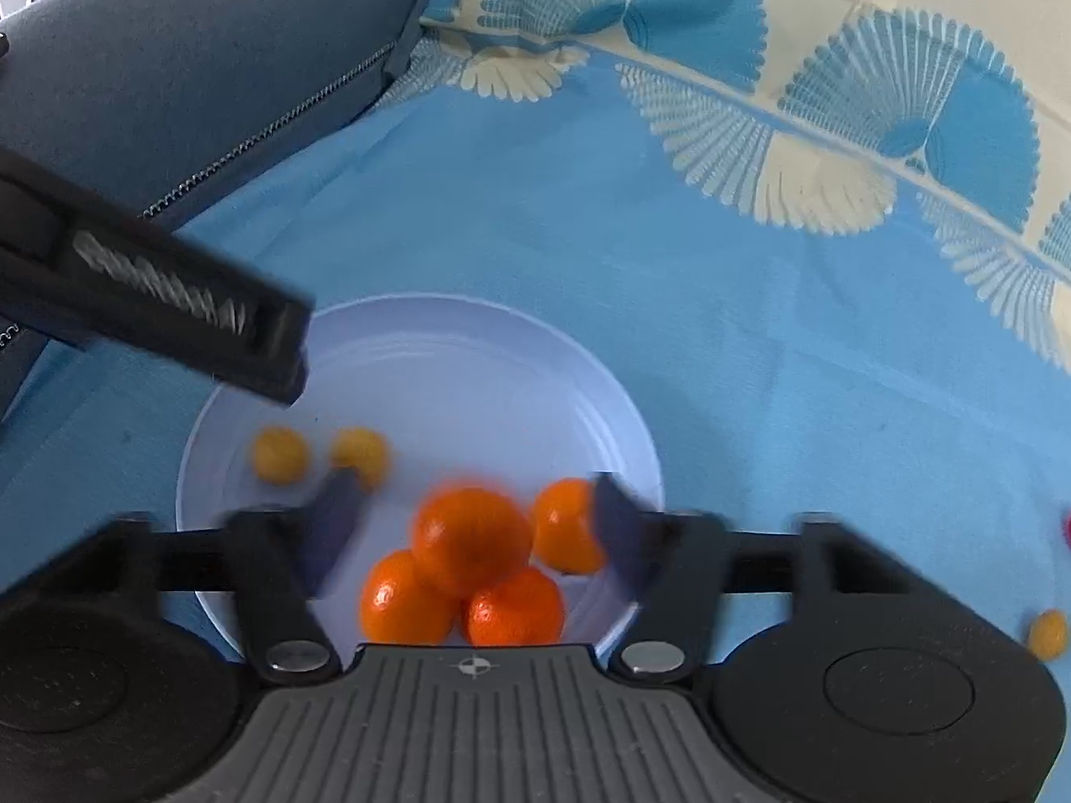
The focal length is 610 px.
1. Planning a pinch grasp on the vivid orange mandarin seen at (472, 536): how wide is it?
4 centimetres
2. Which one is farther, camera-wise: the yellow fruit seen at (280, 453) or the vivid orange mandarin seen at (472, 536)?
The yellow fruit
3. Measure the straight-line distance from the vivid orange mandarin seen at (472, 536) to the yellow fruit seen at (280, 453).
9 centimetres
